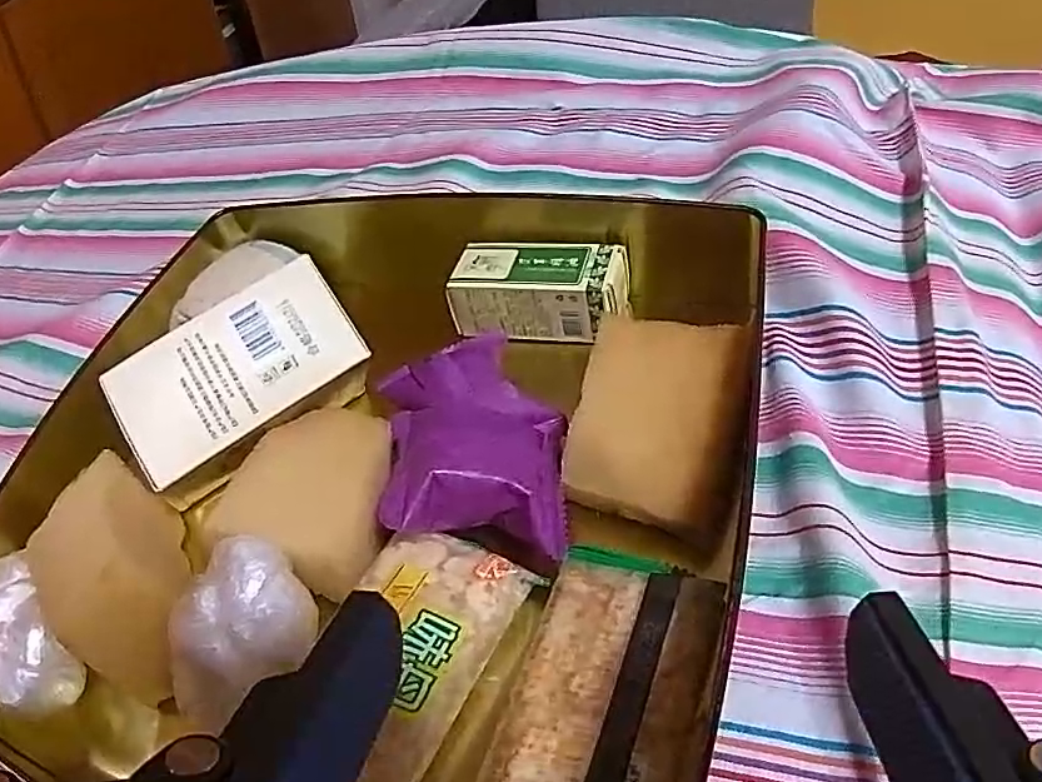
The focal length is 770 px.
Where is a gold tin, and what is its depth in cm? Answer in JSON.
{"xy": [682, 252], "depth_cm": 31.5}
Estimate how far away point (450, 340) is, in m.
0.33
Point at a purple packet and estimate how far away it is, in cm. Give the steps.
Position in the image: (475, 452)
Edges: (392, 452), (564, 454)
Size in pixels = √((564 − 392)² + (454 − 452)²) = 172 px
Actual size ≈ 5.6 cm
Depth = focal length × actual size ÷ size in pixels = 770 × 5.6 ÷ 172 = 25.1 cm
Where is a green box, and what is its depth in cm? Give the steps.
Position in the image: (533, 275)
Edges: (447, 294), (627, 294)
Size in pixels = 627 − 447 = 180 px
Actual size ≈ 7.6 cm
Depth = focal length × actual size ÷ size in pixels = 770 × 7.6 ÷ 180 = 32.5 cm
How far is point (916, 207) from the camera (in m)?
0.36
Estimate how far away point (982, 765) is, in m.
0.07
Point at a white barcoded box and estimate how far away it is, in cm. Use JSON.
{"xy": [234, 370], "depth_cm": 25.4}
